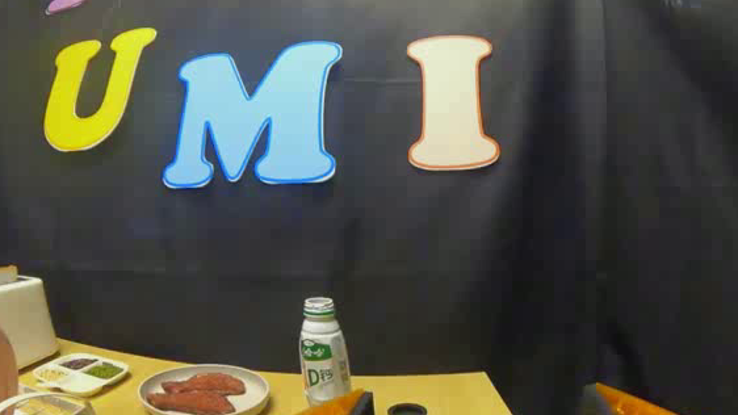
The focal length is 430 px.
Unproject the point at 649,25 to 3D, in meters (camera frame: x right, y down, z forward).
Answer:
(0.482, -0.399, 0.599)

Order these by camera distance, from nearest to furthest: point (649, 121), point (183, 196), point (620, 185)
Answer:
point (649, 121) < point (620, 185) < point (183, 196)

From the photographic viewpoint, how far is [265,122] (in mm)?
778

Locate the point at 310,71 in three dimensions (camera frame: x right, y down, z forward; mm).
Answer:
(-123, -294, 788)

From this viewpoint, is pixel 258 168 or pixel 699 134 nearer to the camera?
pixel 699 134

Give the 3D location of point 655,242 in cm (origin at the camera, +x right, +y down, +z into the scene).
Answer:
(45.7, 6.3, 58.0)

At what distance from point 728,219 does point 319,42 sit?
798 millimetres

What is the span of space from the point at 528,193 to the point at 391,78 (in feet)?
1.175

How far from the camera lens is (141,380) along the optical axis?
0.592m

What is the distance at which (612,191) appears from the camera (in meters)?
0.694

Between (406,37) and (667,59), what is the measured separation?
495 mm

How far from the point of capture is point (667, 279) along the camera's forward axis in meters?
0.544

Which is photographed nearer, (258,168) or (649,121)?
(649,121)

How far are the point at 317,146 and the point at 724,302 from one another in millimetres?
725

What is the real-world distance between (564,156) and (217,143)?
0.654 meters

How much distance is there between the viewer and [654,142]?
596mm

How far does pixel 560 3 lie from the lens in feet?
2.514

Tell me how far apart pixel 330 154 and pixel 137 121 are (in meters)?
0.429

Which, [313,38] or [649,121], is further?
[313,38]

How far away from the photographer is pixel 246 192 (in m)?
0.764

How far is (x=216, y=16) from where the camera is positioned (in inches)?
31.81

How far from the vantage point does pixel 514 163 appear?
748 millimetres

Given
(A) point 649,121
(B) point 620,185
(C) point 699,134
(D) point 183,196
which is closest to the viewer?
(C) point 699,134
